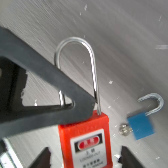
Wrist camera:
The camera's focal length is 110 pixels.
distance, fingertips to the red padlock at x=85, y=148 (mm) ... 12
